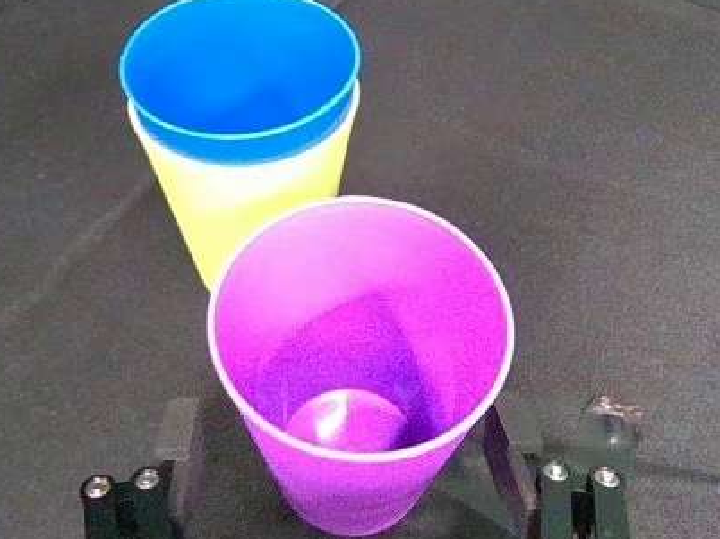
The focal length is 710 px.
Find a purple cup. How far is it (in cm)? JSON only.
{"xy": [360, 323], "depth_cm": 19.8}
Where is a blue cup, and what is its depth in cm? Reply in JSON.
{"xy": [239, 76], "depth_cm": 22.4}
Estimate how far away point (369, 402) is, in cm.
21.7
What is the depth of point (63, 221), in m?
0.27
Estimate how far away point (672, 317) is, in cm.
23.9
